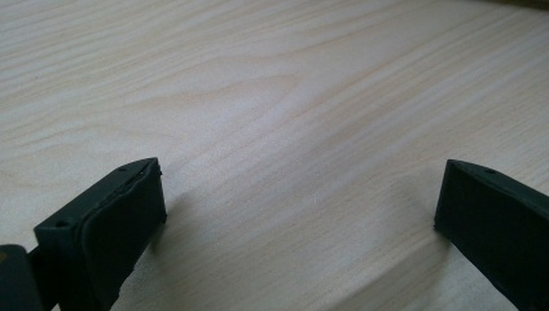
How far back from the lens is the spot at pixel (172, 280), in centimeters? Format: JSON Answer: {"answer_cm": 9.1}
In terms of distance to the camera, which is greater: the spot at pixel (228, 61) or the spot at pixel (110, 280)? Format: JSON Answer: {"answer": "spot at pixel (228, 61)"}
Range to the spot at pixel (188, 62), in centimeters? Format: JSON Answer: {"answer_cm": 13.0}
